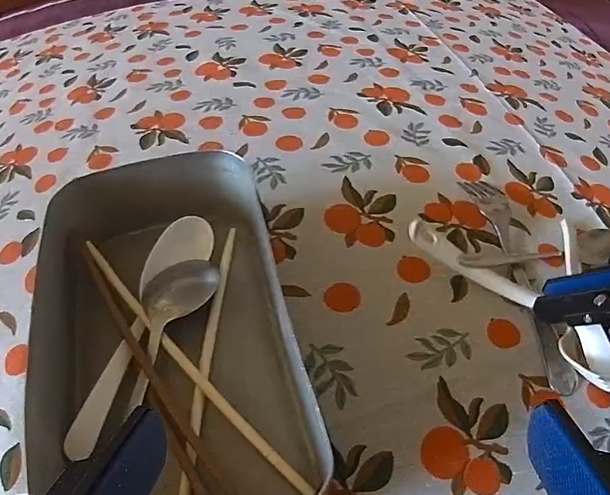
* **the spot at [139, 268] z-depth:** 0.284m
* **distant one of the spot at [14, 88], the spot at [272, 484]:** The spot at [14, 88]
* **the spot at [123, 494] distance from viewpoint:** 0.087m
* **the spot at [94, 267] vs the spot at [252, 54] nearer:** The spot at [94, 267]
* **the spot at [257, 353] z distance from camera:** 0.247m
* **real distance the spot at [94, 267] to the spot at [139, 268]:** 0.031m
